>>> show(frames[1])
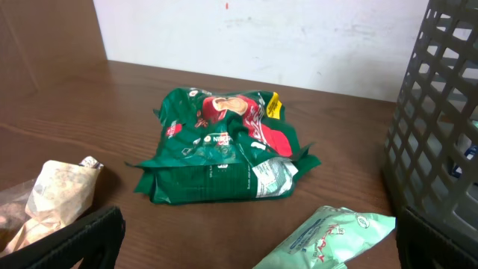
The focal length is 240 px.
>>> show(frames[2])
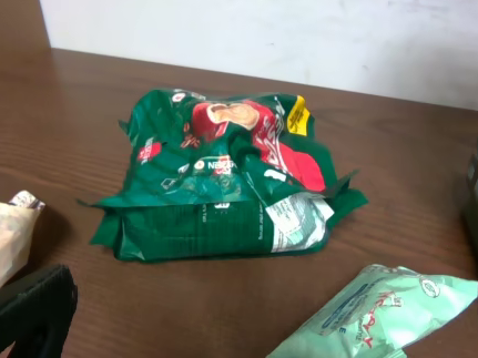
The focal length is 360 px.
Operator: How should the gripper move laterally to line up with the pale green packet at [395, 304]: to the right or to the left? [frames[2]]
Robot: right
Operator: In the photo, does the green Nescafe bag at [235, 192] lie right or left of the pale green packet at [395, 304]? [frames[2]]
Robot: left
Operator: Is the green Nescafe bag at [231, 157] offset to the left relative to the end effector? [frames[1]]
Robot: yes
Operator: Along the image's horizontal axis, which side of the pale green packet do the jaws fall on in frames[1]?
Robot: left
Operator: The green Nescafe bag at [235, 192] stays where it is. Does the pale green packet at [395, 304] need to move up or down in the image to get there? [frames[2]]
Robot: up
